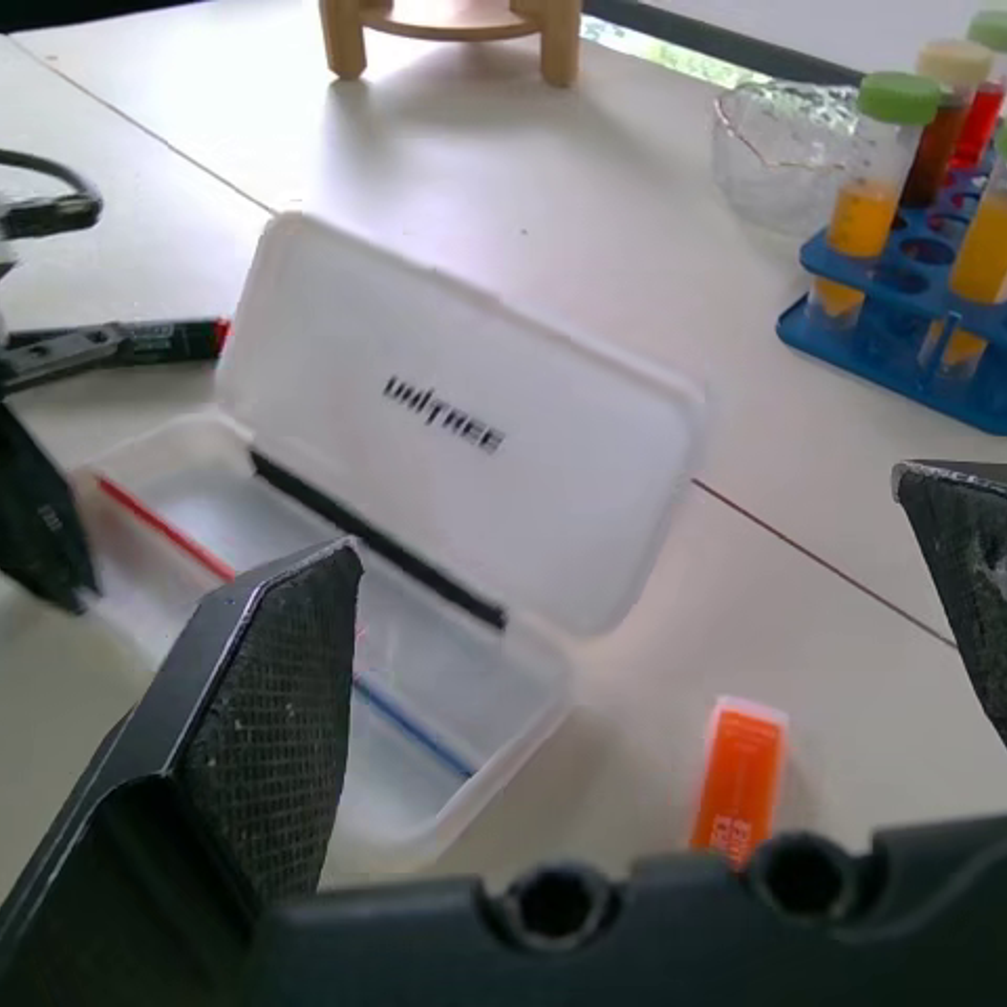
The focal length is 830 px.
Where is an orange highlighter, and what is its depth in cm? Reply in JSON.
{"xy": [745, 750], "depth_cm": 25.3}
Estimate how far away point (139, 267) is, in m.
0.427
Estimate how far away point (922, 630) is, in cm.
31.5
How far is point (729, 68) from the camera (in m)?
0.755
